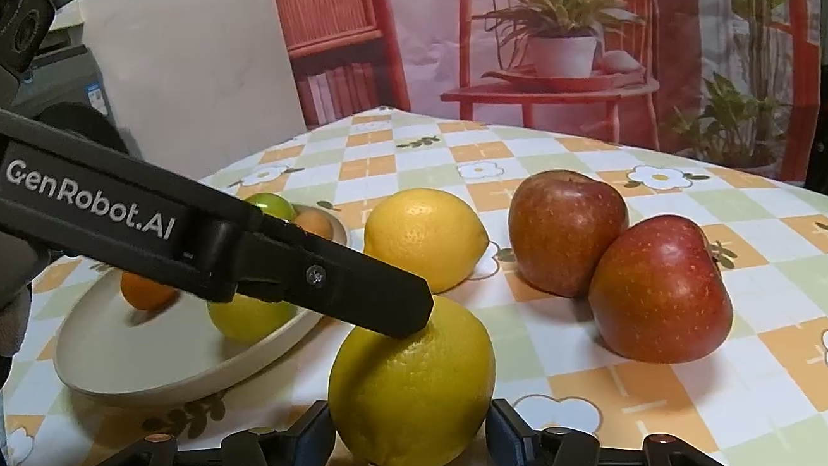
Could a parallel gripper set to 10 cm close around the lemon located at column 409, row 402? Yes.
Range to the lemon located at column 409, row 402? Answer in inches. 4.6 in.
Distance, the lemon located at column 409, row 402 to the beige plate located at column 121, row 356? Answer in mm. 214 mm.
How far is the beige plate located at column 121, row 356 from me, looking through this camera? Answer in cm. 24.2 cm.
